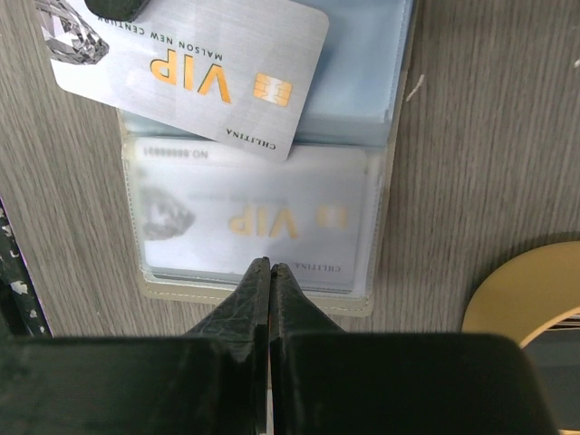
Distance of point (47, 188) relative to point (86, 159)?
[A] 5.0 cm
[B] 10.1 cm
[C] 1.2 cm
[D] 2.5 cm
D

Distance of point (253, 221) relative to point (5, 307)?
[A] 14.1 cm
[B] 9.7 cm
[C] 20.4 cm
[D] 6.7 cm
A

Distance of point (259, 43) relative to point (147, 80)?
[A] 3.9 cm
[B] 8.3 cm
A

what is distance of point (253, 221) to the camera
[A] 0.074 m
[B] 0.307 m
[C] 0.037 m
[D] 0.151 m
D

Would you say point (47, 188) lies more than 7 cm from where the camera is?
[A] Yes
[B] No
A

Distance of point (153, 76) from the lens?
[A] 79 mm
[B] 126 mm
B

